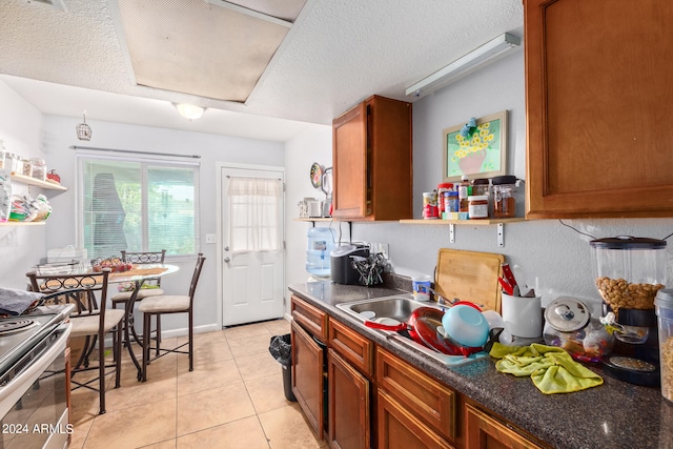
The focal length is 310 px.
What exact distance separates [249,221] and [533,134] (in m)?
3.54

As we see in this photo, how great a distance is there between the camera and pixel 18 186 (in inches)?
102

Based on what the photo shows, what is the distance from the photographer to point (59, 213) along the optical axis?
126 inches

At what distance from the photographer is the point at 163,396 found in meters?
2.46

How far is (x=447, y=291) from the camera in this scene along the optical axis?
5.83 ft

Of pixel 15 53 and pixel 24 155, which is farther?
pixel 24 155

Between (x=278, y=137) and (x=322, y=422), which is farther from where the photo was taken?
(x=278, y=137)

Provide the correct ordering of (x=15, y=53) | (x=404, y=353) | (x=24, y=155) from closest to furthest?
(x=404, y=353), (x=15, y=53), (x=24, y=155)

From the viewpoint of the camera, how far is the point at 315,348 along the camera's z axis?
183 cm

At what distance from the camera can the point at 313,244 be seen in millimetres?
3330

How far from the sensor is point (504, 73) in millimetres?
1507

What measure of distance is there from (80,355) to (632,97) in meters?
3.96

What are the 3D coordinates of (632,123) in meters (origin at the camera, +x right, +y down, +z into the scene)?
(0.79, -0.27, 0.83)

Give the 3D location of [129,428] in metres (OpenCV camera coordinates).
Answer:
(-1.38, 1.36, 2.09)

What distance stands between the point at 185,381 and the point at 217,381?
277 millimetres

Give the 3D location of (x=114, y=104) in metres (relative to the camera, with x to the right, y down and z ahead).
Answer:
(-2.06, -1.11, 2.89)

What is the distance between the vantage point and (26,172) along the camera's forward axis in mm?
2416

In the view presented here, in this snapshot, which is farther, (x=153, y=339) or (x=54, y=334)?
(x=153, y=339)

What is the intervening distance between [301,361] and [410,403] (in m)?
1.10

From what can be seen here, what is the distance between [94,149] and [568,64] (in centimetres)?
406

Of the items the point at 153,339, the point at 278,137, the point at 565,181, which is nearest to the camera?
the point at 565,181

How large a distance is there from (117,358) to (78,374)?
0.67 meters

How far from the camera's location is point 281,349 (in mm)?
2410
